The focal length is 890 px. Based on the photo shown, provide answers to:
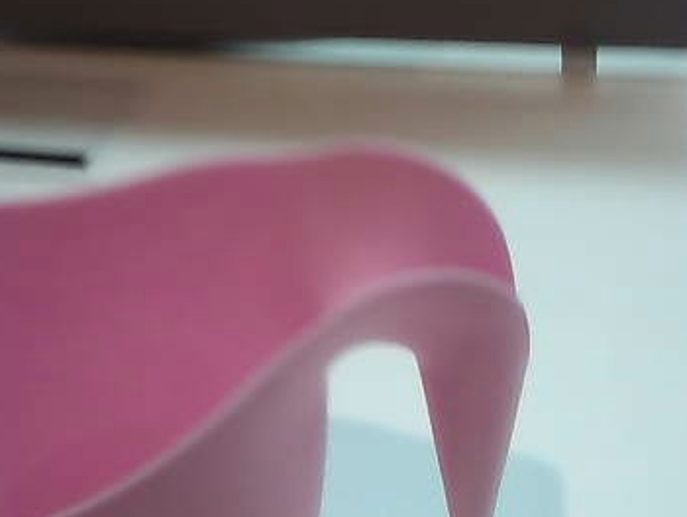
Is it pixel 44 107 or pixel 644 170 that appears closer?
pixel 644 170

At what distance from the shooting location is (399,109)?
63.0 centimetres

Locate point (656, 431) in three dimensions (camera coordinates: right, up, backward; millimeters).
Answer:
(149, -82, -419)

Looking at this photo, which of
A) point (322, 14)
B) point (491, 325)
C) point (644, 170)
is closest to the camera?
point (491, 325)

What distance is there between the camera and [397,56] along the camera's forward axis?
0.680m

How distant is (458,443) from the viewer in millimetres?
277

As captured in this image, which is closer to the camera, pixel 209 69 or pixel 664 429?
pixel 664 429

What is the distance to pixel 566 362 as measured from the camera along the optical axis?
1.489ft

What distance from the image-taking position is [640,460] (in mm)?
409

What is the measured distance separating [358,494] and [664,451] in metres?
0.144

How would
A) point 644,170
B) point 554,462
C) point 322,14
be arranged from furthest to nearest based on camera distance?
point 322,14, point 644,170, point 554,462

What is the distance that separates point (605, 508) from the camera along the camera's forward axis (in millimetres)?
394

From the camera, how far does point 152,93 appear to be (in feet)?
2.222

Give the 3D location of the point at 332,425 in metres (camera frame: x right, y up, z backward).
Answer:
(-0.005, -0.083, -0.442)

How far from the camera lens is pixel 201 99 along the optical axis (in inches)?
26.21

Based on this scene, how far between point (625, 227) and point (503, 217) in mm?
71

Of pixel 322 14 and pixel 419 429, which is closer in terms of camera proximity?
pixel 419 429

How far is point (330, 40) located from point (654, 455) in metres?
0.387

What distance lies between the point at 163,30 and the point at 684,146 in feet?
1.271

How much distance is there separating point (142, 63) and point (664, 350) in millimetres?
458

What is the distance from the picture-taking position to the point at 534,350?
0.462 metres

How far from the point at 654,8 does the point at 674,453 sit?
31.5 centimetres

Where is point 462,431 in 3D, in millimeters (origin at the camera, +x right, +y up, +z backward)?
(37, -53, -273)
